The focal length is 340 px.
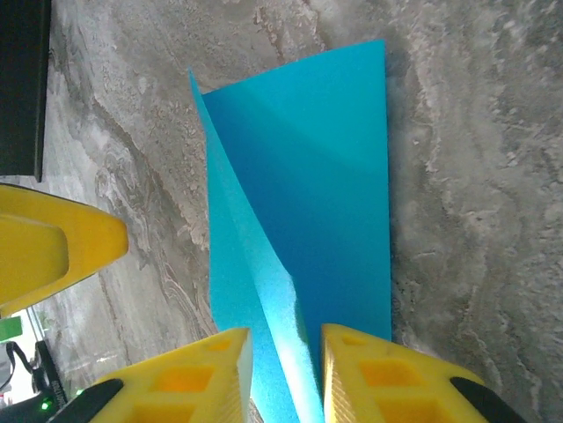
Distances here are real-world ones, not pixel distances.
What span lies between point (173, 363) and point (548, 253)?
0.279ft

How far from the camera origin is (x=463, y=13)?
84mm

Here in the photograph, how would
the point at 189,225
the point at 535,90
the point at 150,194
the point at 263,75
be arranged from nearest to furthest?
the point at 535,90, the point at 263,75, the point at 189,225, the point at 150,194

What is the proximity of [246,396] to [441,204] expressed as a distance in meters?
0.07

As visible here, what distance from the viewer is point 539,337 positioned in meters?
0.08

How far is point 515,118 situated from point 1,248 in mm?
129

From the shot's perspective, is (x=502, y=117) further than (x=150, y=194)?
No

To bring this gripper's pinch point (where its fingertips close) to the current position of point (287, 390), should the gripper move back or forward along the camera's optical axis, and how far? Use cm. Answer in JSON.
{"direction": "forward", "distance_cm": 3.4}

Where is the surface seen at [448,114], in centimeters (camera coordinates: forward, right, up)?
(8.9, 4.3, 2.5)

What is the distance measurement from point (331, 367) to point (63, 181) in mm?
358

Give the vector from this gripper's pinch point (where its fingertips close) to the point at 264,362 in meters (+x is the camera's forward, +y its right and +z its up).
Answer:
(0.043, -0.008, -0.024)

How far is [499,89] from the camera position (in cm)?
8.0

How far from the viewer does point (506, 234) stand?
81 millimetres

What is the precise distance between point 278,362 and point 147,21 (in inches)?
7.80

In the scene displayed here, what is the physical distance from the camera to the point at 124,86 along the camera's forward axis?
227 mm

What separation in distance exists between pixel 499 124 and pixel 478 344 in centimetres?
5.5

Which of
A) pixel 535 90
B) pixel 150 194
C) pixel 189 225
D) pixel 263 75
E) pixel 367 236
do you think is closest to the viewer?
pixel 535 90

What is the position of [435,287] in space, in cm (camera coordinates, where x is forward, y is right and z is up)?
(9.3, 4.2, -2.1)

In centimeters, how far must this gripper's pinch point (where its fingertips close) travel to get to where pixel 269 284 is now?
3.6

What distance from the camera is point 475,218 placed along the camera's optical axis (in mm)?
86

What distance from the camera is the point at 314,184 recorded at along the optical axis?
11.2 centimetres

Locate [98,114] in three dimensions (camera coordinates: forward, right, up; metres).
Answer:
(0.263, -0.143, 0.075)

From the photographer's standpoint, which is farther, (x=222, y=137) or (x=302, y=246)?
(x=222, y=137)

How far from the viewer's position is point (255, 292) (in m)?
0.14

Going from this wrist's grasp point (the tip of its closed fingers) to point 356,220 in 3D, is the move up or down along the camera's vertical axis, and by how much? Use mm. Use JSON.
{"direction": "up", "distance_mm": 33}

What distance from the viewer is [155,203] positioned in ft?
0.68

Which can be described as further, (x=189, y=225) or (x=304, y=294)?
(x=189, y=225)
